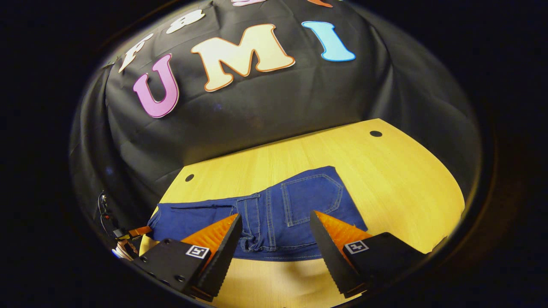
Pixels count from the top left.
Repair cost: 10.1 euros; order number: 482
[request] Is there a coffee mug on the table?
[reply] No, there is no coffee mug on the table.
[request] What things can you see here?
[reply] I can see folded denim, a wooden table, a dark cloth backdrop, colourful letters and two gripper fingers.
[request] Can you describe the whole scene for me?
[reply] A piece of folded blue denim lies on a light wooden table, with two black and orange gripper fingers reaching in from the bottom. Behind the table hangs a dark cloth with large colourful letters on it. The view is rounded by a wide-angle lens, with black around the edges.
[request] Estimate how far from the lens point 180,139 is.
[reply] It's 552 mm away.
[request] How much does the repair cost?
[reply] The repair costs 10.1 euros.
